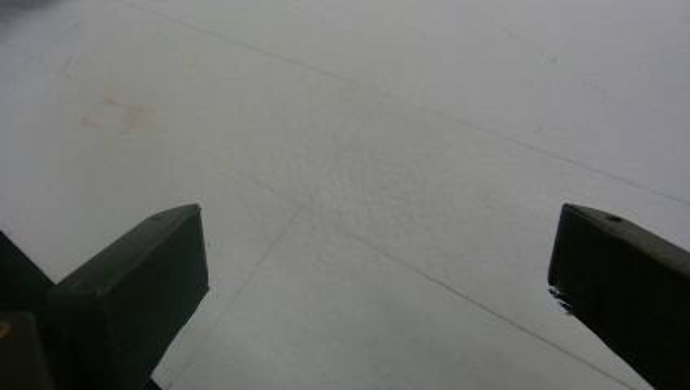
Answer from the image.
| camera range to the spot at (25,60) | 307 mm |
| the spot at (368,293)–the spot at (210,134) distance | 150 mm |
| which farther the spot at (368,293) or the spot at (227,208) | The spot at (227,208) |
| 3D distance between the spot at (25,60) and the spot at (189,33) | 151 mm |
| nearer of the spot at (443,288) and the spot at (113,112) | The spot at (443,288) |
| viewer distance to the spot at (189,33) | 293 mm |
